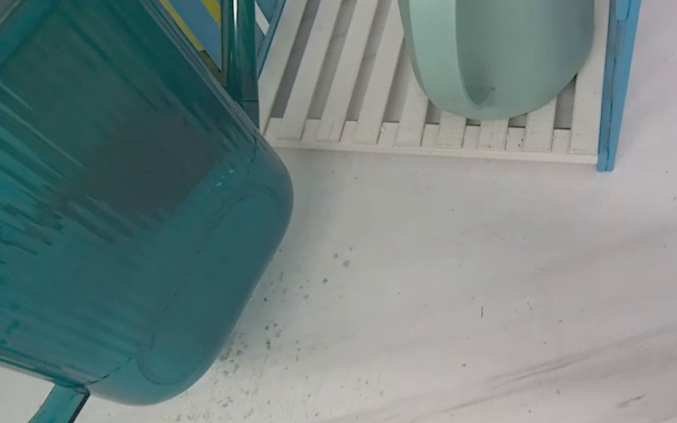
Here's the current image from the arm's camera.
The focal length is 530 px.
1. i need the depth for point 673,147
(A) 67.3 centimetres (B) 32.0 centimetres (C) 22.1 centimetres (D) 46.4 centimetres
B
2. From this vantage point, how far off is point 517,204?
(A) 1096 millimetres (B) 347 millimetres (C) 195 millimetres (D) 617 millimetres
B
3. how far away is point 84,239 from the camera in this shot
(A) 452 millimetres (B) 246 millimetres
B
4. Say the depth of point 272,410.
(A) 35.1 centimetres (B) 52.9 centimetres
A
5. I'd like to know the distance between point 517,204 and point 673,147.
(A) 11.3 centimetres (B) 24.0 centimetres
A
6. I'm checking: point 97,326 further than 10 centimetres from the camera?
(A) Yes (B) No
A
